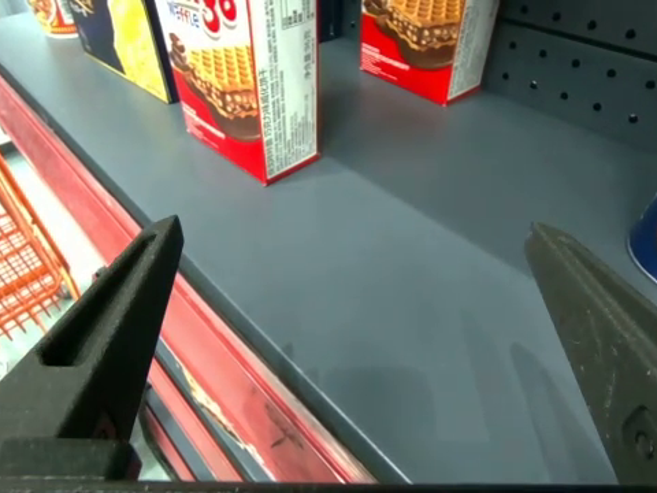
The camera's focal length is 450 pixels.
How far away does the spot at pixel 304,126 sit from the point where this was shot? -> 302 mm.
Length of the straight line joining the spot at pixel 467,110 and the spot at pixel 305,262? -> 216 mm.
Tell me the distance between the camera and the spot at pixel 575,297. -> 99 mm.
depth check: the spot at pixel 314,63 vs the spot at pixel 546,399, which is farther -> The spot at pixel 314,63.
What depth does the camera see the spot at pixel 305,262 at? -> 256 mm.
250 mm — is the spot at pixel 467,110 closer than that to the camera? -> No.
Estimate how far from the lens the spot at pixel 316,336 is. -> 219 mm.
